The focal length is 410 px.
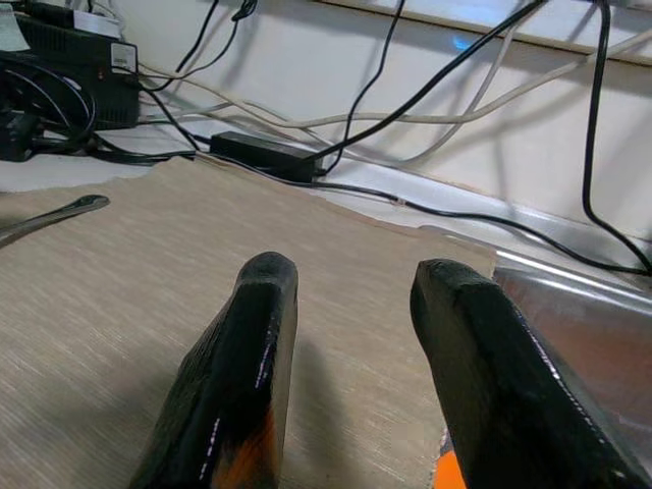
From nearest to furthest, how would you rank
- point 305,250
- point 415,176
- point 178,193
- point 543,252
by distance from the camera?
point 305,250
point 178,193
point 543,252
point 415,176

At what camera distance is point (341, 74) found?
1.627 feet

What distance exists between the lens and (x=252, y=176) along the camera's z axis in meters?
0.45

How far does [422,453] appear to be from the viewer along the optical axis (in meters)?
0.16

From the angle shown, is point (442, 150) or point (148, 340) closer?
point (148, 340)

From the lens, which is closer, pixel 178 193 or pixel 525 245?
pixel 178 193

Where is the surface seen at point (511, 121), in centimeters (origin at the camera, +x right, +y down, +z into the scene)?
(21.0, -13.1, 45.5)

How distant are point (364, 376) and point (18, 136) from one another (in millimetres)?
384

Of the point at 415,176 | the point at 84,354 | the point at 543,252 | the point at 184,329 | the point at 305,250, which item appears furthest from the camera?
the point at 415,176

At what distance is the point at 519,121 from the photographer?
452 mm

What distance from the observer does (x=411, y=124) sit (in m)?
0.49

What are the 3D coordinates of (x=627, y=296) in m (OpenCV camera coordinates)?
(0.290, 0.057, 0.387)

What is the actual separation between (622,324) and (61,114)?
612mm

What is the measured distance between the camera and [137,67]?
0.54 m

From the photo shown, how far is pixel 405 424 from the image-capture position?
0.17 m

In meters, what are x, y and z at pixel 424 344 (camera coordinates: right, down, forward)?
(0.024, 0.027, 0.100)

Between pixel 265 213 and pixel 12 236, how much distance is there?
0.19m

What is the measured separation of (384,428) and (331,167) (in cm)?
36.1

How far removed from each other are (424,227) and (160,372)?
1.056 ft

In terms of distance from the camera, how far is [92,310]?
0.20 m

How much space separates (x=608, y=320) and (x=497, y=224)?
0.15 metres

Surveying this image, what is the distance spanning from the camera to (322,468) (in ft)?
0.49

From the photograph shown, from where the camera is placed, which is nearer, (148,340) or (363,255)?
(148,340)
